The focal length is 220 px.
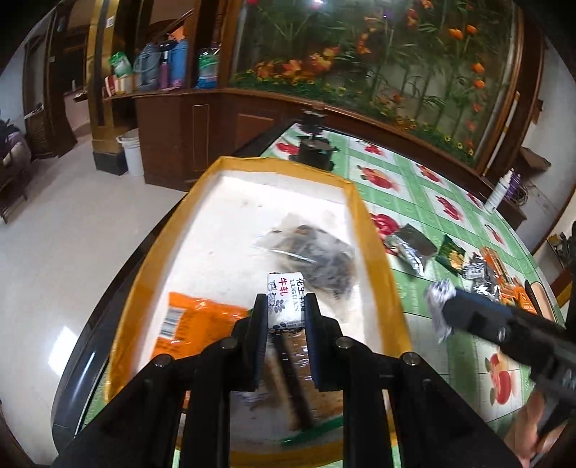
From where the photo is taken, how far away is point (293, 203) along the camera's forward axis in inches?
11.30

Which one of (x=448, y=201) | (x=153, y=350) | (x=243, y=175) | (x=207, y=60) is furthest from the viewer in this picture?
(x=207, y=60)

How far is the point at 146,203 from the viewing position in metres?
1.326

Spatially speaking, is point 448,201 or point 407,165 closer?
point 448,201

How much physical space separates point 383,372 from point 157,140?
1.637m

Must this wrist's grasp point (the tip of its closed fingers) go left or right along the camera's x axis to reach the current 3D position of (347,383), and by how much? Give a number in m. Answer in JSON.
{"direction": "right", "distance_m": 0.020}

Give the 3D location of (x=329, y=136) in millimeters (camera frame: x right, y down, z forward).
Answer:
(122, -294, 562)

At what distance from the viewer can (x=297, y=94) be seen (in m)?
1.088

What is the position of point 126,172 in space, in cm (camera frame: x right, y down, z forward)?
(-144.9, -62.8, 155.3)

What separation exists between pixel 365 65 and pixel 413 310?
133.0cm

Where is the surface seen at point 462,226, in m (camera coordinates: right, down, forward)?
(0.393, -0.035, 0.379)

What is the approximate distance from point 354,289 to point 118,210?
1657 millimetres

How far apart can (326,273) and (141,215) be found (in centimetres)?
148.7

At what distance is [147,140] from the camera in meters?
1.215

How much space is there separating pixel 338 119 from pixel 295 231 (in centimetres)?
118.5

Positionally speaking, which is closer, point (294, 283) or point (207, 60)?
point (294, 283)

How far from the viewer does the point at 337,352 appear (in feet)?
0.243

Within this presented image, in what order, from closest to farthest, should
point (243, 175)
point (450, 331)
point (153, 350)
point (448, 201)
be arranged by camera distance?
1. point (450, 331)
2. point (153, 350)
3. point (243, 175)
4. point (448, 201)

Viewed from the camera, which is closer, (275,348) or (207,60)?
(275,348)

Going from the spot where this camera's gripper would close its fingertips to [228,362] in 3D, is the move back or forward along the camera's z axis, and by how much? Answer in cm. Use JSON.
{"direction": "back", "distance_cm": 5.9}

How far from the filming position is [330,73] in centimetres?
97.9

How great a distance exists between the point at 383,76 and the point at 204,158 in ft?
4.213

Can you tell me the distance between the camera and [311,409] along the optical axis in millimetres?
113

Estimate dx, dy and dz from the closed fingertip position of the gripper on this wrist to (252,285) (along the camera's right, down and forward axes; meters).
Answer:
(-0.029, 0.003, 0.062)

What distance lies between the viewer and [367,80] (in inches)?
38.51

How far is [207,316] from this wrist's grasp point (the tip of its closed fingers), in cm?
6.2

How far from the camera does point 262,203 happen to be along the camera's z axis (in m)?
0.272
